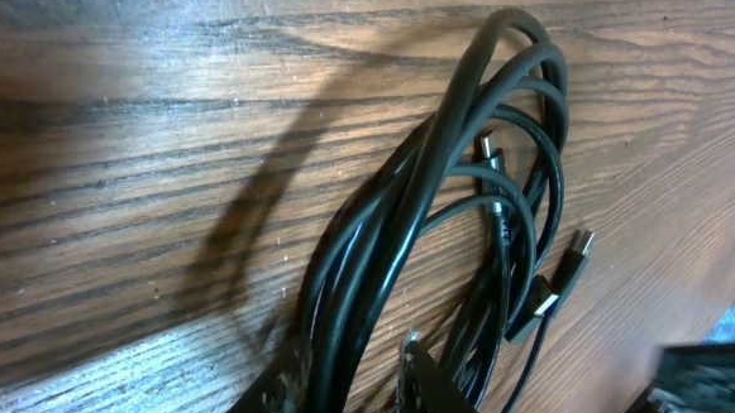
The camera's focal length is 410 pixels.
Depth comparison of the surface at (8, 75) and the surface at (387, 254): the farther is the surface at (387, 254).
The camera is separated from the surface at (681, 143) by 28.3 centimeters.
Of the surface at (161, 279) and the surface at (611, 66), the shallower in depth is the surface at (161, 279).
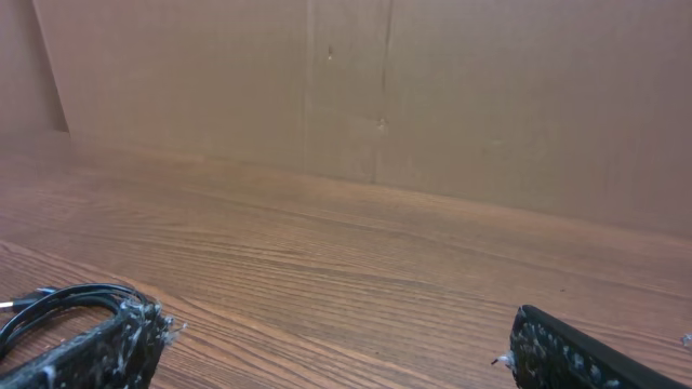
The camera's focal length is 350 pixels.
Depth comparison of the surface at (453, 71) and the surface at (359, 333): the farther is the surface at (453, 71).
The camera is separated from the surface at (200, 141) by 76.3 centimeters.
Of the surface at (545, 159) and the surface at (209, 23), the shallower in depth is the surface at (545, 159).
